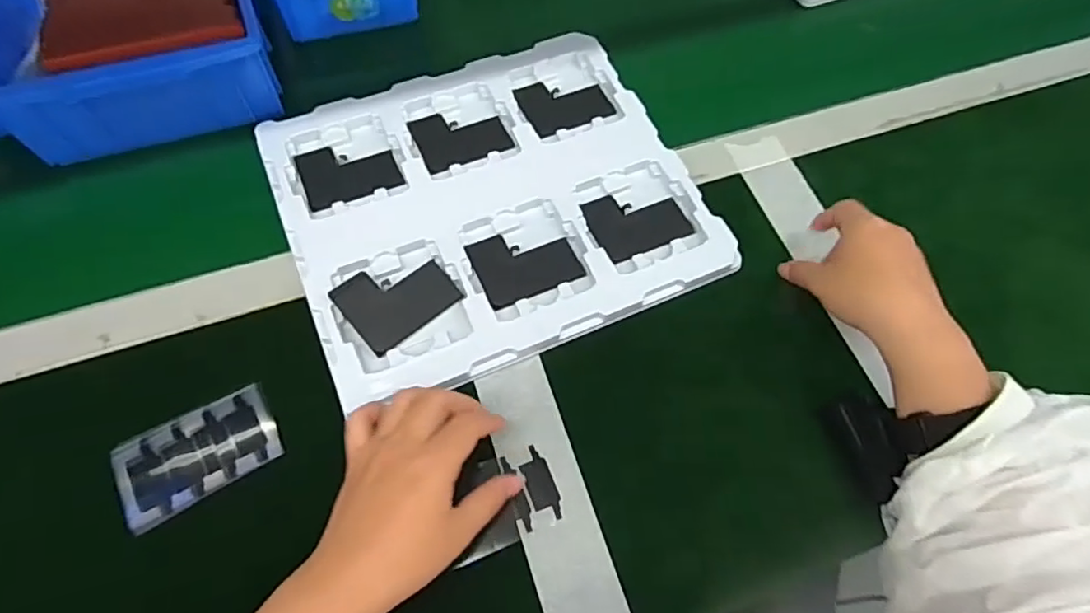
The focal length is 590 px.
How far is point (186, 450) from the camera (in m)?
0.40
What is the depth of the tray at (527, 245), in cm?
49.0
